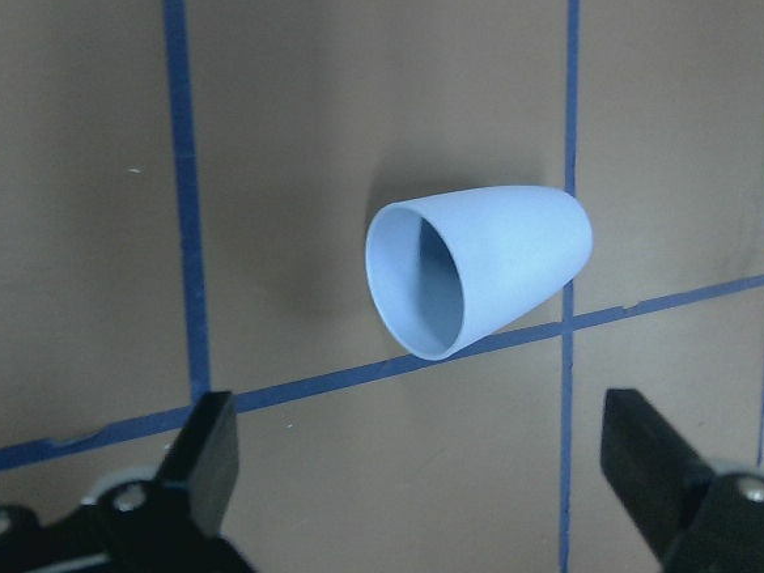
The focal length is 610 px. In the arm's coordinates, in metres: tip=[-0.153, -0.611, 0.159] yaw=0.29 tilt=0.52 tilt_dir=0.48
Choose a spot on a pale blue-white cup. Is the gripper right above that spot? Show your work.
Pale blue-white cup: at (461, 262)
Spot straight below the gripper: (244, 305)
Gap right in the image ≈ 0.077 m
Gap up in the image ≈ 0.024 m
Image right, in the arm's axes = (cos(yaw), sin(yaw)) = (cos(0.29), sin(0.29)) = (0.958, 0.286)
Image up, in the arm's axes = (-sin(yaw), cos(yaw)) = (-0.286, 0.958)
Move = gap right × image right + gap up × image up = 0.077 × (0.958, 0.286) + 0.024 × (-0.286, 0.958) = (0.067, 0.045) m
Target = tip + move = (-0.153, -0.611) + (0.067, 0.045) = (-0.086, -0.566) m
Length of the move = √(0.067² + 0.045²) = 0.081 m
Lined up (within 0.02 m)? 0.081 ≥ 0.02, so no
